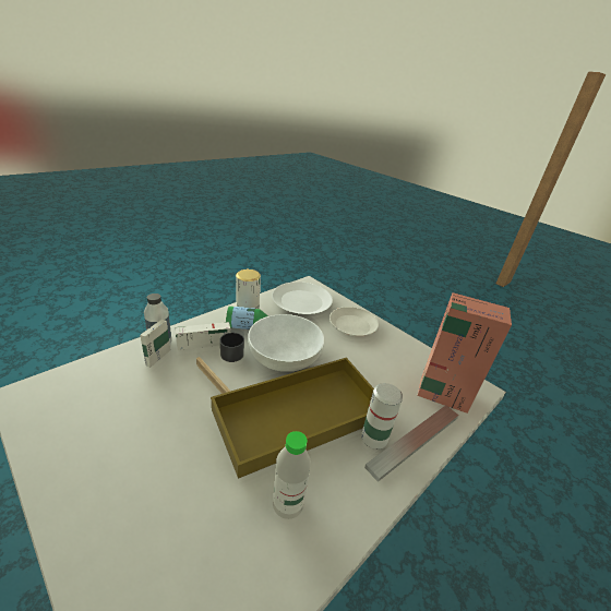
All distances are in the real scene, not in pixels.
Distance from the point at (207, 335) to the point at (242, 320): 4.0 in
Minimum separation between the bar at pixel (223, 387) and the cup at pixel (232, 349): 2.0 in
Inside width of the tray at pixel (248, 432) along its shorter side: 6.1 in
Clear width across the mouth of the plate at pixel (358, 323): 5.4 in
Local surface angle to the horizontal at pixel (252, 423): 0°
